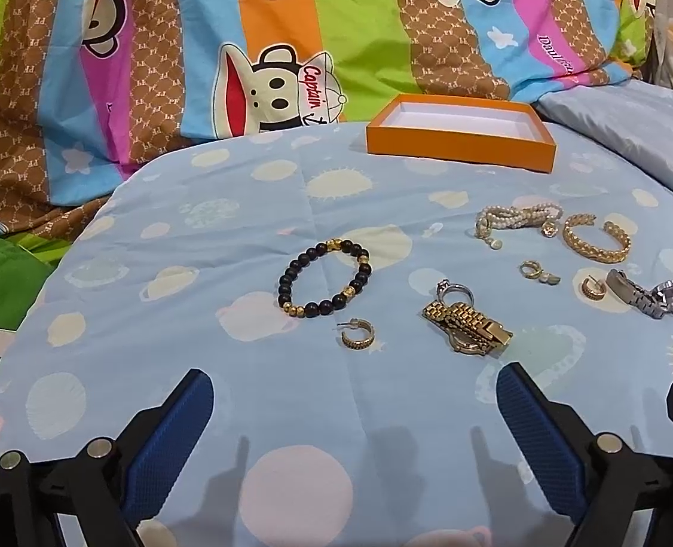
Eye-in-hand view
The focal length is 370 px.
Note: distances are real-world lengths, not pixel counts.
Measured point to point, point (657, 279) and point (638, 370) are 3.8 inches apart.
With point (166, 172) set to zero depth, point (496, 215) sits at -5.7 inches.
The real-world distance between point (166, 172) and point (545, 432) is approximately 18.1 inches.
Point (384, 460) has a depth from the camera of 5.5 inches.
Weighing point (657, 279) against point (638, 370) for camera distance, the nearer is point (638, 370).
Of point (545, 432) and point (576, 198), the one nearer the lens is point (545, 432).
